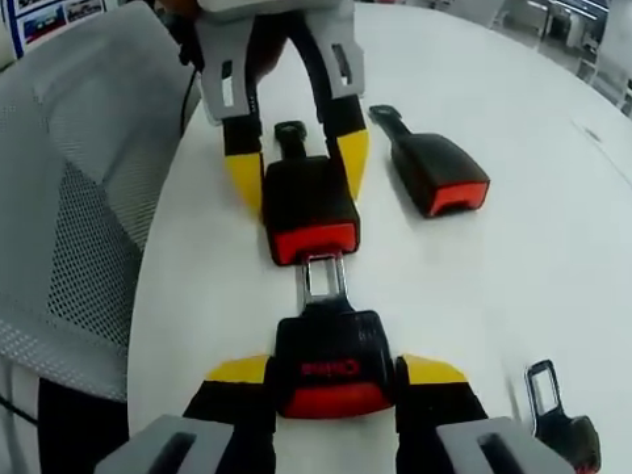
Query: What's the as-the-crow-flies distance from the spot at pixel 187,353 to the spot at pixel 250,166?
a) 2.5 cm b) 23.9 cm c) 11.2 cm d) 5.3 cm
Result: c) 11.2 cm
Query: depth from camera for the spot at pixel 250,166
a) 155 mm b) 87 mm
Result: a) 155 mm
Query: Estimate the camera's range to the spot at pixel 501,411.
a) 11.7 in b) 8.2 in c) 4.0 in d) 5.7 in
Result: c) 4.0 in
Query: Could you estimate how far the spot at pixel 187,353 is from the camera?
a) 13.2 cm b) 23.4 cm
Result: a) 13.2 cm
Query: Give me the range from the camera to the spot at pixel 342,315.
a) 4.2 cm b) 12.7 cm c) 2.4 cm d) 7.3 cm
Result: b) 12.7 cm
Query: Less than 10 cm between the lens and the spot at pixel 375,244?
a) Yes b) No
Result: b) No
